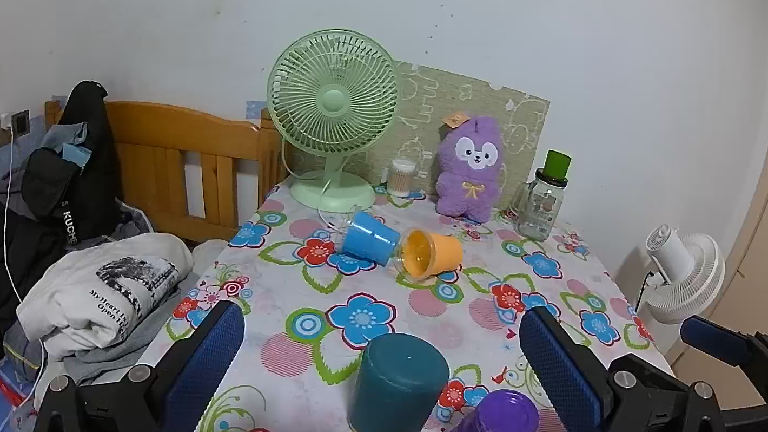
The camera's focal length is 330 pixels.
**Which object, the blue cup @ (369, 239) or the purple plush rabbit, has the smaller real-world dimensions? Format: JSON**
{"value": "blue cup"}

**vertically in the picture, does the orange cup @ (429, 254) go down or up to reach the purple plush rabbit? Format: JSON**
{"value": "up"}

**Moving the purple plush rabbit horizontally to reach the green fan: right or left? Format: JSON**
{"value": "left"}

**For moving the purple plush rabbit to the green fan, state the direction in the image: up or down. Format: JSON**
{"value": "up"}

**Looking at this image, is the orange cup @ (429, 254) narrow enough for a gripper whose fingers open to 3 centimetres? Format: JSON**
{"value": false}

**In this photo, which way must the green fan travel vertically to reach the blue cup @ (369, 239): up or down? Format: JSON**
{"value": "down"}

